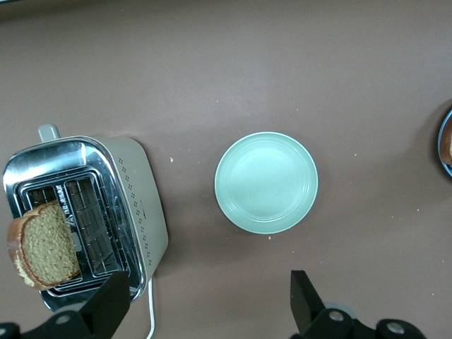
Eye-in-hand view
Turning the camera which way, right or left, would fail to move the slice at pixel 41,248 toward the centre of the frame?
right
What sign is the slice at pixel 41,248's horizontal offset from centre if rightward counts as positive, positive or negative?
negative
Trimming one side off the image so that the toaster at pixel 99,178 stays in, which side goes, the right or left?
right
